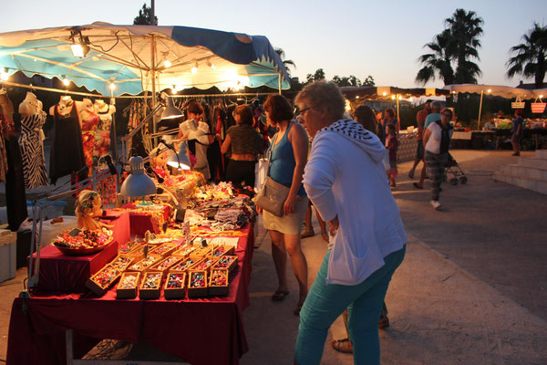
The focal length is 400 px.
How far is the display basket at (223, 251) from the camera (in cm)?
284.3
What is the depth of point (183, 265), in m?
2.545
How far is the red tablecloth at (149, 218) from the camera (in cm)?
326.0
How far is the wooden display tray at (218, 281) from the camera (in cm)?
224.4
